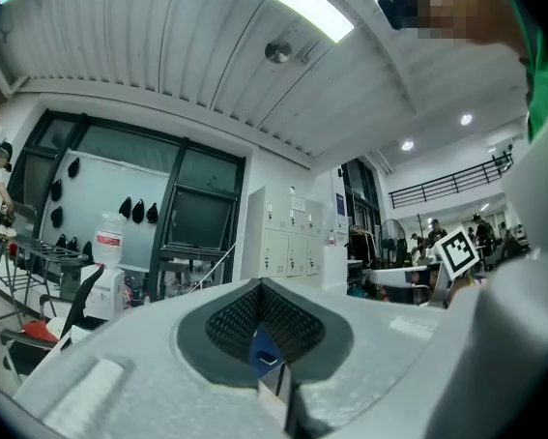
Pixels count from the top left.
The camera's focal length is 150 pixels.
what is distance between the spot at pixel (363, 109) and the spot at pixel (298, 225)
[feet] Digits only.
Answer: 5.8
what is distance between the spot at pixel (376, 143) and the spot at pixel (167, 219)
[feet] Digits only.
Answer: 9.7
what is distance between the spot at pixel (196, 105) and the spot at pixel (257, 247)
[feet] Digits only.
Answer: 6.5
